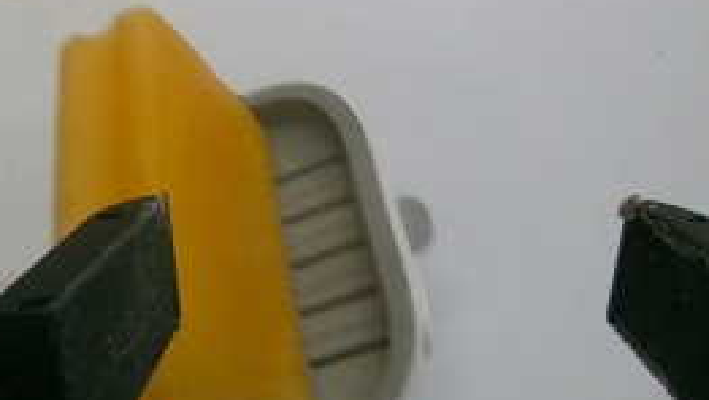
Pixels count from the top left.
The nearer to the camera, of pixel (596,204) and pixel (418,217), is pixel (418,217).
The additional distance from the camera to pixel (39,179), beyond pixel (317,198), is 0.033 metres.
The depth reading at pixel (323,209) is 0.198 metres.
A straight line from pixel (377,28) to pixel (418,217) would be 0.142 metres long.
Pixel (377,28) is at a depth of 0.305 metres.
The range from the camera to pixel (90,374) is 0.074 metres.
